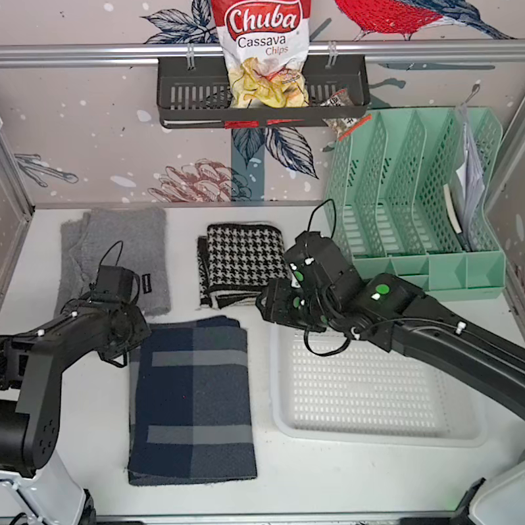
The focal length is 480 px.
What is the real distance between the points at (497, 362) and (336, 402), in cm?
46.1
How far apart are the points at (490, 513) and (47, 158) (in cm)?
112.2
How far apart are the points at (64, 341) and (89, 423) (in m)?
0.381
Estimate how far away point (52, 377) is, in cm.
49.9
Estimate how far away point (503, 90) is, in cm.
106.3
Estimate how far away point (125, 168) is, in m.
1.207
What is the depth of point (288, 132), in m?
1.156
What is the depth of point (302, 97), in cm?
90.0
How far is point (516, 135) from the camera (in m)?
1.082
